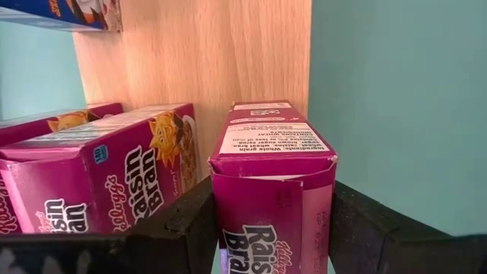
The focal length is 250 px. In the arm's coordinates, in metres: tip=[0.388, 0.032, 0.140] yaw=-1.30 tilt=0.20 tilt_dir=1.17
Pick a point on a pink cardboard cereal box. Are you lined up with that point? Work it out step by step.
Pink cardboard cereal box: at (272, 159)
Going straight down, the gripper lands at: (268, 182)
Offset right in the image ≈ 0.003 m
Offset up in the image ≈ 0.020 m
Image right, in the arm's axes = (cos(yaw), sin(yaw)) = (cos(-1.30), sin(-1.30)) = (0.267, -0.964)
Image up, in the arm's axes = (-sin(yaw), cos(yaw)) = (0.964, 0.267)
Move = offset right * image right + offset up * image up = 0.003 * (0.267, -0.964) + 0.020 * (0.964, 0.267) = (0.020, 0.002) m
Target = tip + move = (0.388, 0.032) + (0.020, 0.002) = (0.408, 0.034) m
Distance to move = sqrt(0.020^2 + 0.002^2) = 0.02010 m
Lined up (within 0.02 m)? 0.02010 >= 0.02, so no
